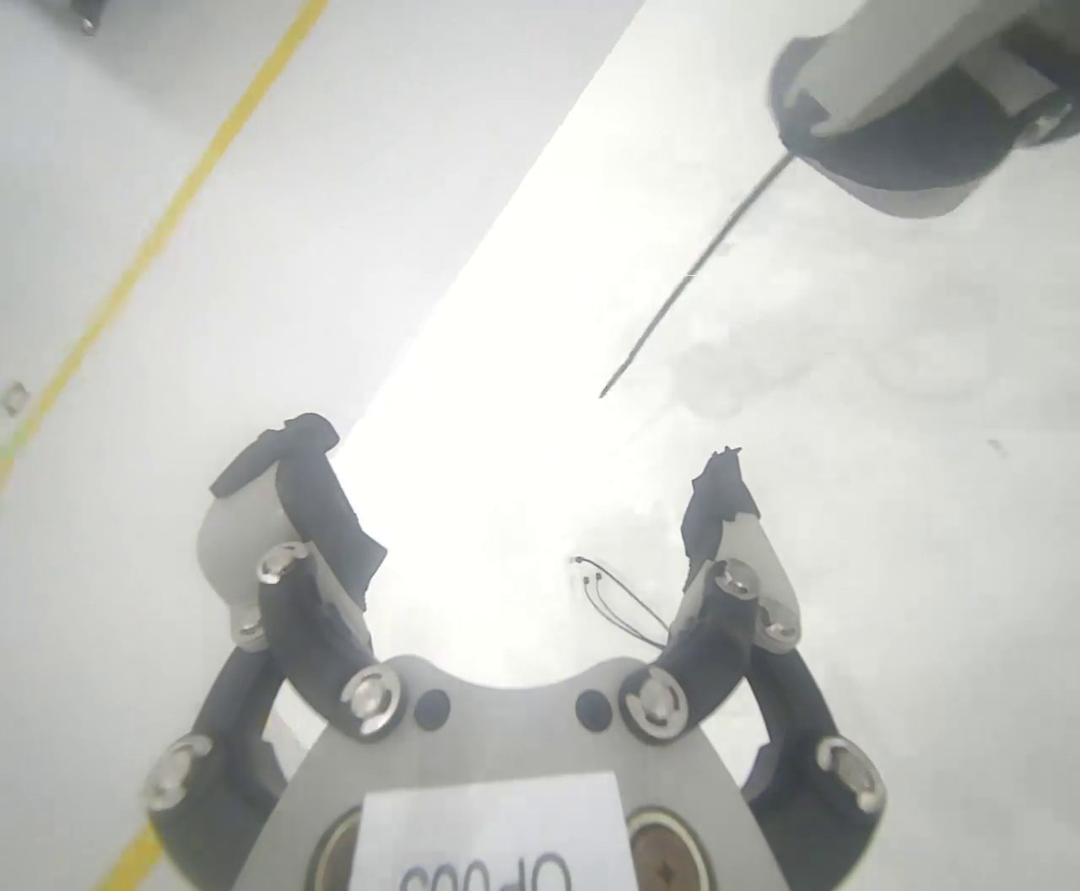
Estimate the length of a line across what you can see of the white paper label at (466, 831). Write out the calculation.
Physical size ≈ 3.3 cm
Endpoints: (359, 831), (626, 831)
Size in the image = 626 - 359 = 267 px
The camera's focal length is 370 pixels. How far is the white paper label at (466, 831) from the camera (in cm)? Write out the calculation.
Depth = focal length * physical size / size in the image = 370 * 3.3 / 267 = 4.6 cm
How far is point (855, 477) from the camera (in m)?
0.246
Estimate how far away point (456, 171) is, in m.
1.236
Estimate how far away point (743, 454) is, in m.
0.266
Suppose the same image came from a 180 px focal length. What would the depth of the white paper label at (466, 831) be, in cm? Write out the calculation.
Depth = focal length * physical size / size in the image = 180 * 3.3 / 267 = 2.2 cm
